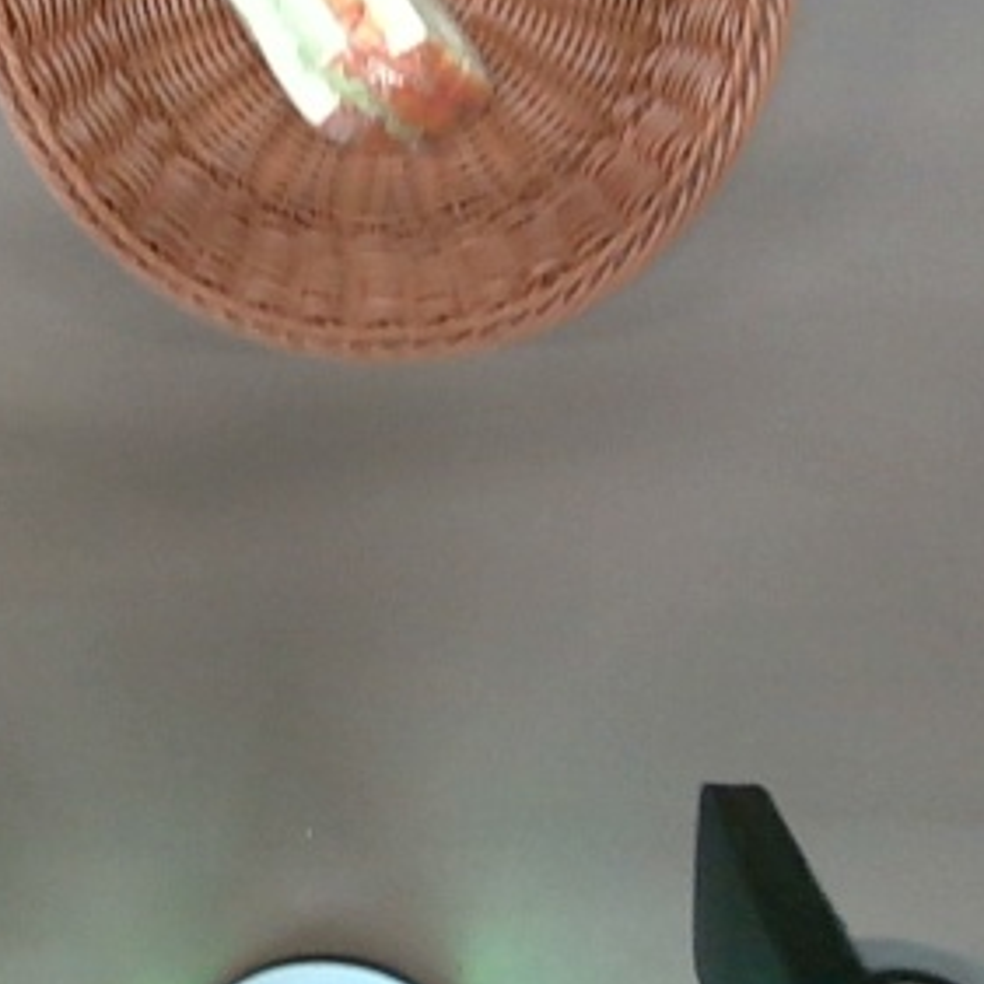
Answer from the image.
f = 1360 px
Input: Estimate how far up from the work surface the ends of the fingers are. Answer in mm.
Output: 416
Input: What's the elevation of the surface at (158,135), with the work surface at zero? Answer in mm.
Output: 16
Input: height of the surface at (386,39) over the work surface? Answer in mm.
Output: 123
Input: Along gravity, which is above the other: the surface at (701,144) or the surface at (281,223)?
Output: surface at (701,144)
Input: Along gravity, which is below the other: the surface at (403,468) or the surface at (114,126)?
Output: surface at (403,468)
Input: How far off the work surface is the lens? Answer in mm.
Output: 550
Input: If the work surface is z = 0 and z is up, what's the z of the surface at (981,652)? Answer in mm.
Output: 0
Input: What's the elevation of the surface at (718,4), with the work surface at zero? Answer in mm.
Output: 38
